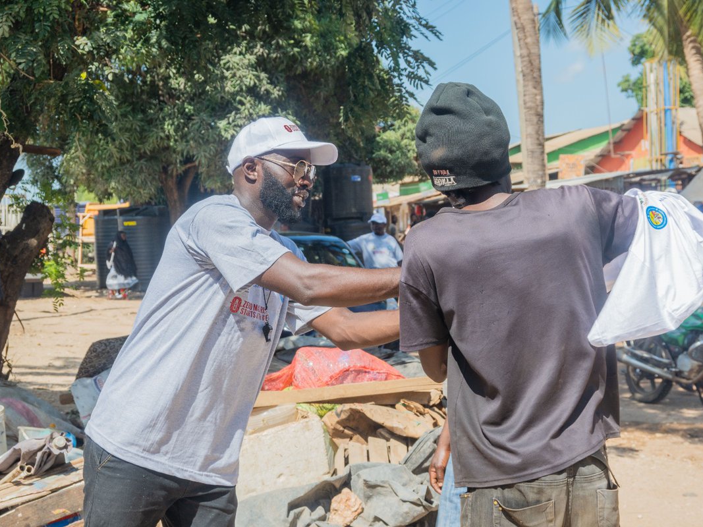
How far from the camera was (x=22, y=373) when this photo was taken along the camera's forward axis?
9.62 meters

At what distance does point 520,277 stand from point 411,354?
542cm

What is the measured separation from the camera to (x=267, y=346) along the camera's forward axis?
97.6 inches

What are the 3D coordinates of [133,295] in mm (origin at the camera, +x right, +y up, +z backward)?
(-5862, -859, -19656)

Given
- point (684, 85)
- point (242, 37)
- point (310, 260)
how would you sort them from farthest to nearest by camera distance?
point (684, 85) → point (242, 37) → point (310, 260)

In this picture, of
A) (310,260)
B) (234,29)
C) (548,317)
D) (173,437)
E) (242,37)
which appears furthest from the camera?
(242,37)

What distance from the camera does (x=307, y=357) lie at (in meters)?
5.53

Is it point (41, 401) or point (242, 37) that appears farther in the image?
point (242, 37)

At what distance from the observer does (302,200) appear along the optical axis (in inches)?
98.9

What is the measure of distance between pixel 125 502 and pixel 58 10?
442 centimetres

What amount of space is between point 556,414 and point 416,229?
1.89 feet

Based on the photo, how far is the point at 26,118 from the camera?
6.11 meters

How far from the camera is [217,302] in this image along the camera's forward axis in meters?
2.30

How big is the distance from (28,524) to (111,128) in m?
4.96

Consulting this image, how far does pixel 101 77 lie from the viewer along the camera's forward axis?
671cm

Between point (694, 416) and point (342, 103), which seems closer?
point (694, 416)

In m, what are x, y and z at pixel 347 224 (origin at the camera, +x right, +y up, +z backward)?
(-0.10, 1.02, -19.20)

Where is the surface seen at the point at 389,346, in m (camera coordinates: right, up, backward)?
(0.41, -0.88, -7.87)

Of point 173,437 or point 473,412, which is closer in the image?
point 473,412

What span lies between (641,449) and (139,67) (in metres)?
7.50

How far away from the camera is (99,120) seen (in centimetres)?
613

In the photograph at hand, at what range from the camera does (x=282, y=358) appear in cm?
646

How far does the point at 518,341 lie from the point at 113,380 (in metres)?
1.30
